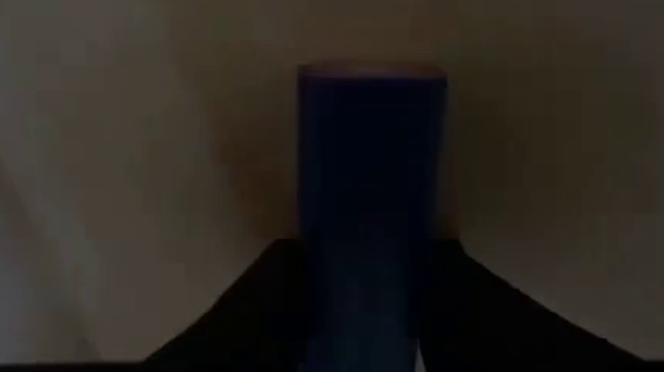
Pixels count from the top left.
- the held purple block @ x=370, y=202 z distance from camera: 0.091 m
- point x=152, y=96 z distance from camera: 0.094 m
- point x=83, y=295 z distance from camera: 0.114 m
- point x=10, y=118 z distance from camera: 0.097 m
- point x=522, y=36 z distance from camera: 0.087 m
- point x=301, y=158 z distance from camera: 0.090 m
